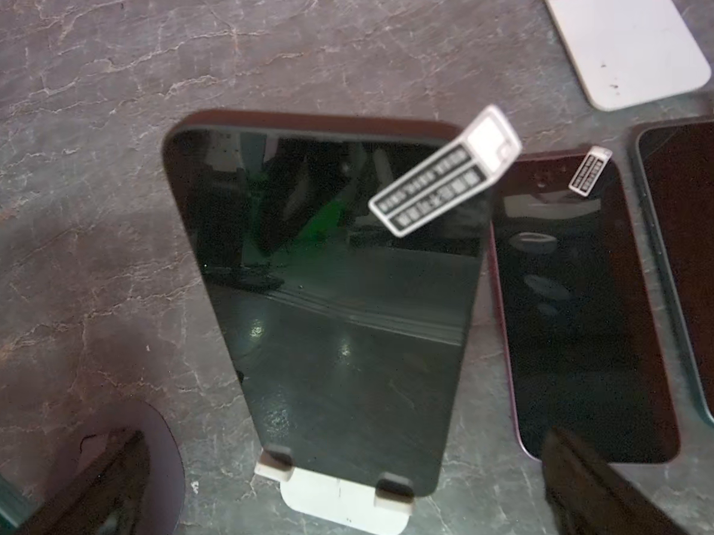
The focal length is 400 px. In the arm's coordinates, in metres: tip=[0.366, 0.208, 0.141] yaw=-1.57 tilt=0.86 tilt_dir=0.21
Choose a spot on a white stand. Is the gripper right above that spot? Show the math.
White stand: pixel (340, 501)
Where the gripper would land: (371, 438)
Offset right in the picture ≈ -0.028 m
Offset up in the picture ≈ -0.033 m
Picture right, in the arm's axes = (cos(yaw), sin(yaw)) = (cos(-1.57), sin(-1.57)) = (0.001, -1.000)
Picture up, in the arm's axes = (-sin(yaw), cos(yaw)) = (1.000, 0.001)
Move = offset right × picture right + offset up × picture up = -0.028 × (0.001, -1.000) + (-0.033) × (1.000, 0.001) = (-0.033, 0.028) m
Goal = tip + move = (0.366, 0.208) + (-0.033, 0.028) = (0.333, 0.236) m
Distance to move = √((-0.033)² + 0.028²) = 0.043 m
Lined up (within 0.02 m)? 0.043 ≥ 0.02, so no
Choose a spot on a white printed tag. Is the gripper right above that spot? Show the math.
White printed tag: pixel (472, 162)
Where the gripper would land: (371, 438)
Offset right in the picture ≈ 0.032 m
Offset up in the picture ≈ 0.049 m
Picture right, in the arm's axes = (cos(yaw), sin(yaw)) = (cos(-1.57), sin(-1.57)) = (0.001, -1.000)
Picture up, in the arm's axes = (-sin(yaw), cos(yaw)) = (1.000, 0.001)
Move = offset right × picture right + offset up × picture up = 0.032 × (0.001, -1.000) + 0.049 × (1.000, 0.001) = (0.049, -0.032) m
Goal = tip + move = (0.366, 0.208) + (0.049, -0.032) = (0.415, 0.176) m
Distance to move = √(0.049² + (-0.032)²) = 0.059 m
Lined up (within 0.02 m)? 0.059 ≥ 0.02, so no
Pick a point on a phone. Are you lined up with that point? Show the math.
Phone: pixel (575, 314)
Where the gripper would land: (371, 438)
Offset right in the picture ≈ 0.094 m
Offset up in the picture ≈ 0.050 m
Picture right, in the arm's axes = (cos(yaw), sin(yaw)) = (cos(-1.57), sin(-1.57)) = (0.001, -1.000)
Picture up, in the arm's axes = (-sin(yaw), cos(yaw)) = (1.000, 0.001)
Move = offset right × picture right + offset up × picture up = 0.094 × (0.001, -1.000) + 0.050 × (1.000, 0.001) = (0.050, -0.094) m
Goal = tip + move = (0.366, 0.208) + (0.050, -0.094) = (0.416, 0.114) m
Distance to move = √(0.050² + (-0.094)²) = 0.106 m
Lined up (within 0.02 m)? 0.106 ≥ 0.02, so no
